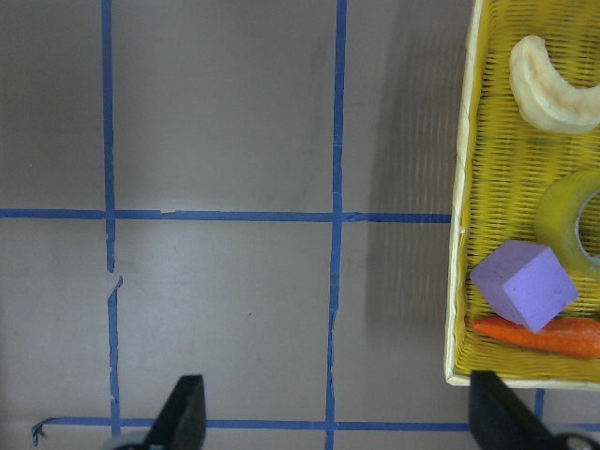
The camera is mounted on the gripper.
Q: How deep is the tape relative to the fingertips, in the gripper's pointing direction?
A: Close to 0.271 m.
Q: left or right for the tape
A: For the tape, it's right.
Q: Along the tool's up/down axis, how far is the tape from the gripper's pointing line?
A: It's 0.052 m up.
